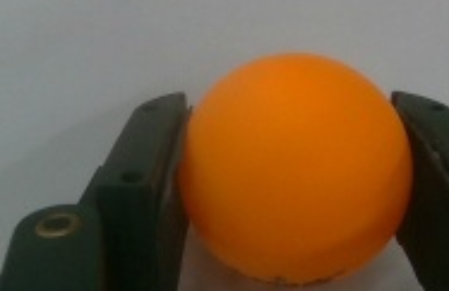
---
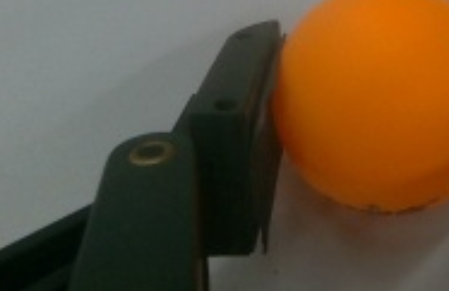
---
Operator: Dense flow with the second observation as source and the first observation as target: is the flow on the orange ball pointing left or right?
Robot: left
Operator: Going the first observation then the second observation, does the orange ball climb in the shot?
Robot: yes
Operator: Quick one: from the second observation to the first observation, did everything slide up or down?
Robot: down
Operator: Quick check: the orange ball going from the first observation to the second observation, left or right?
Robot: right
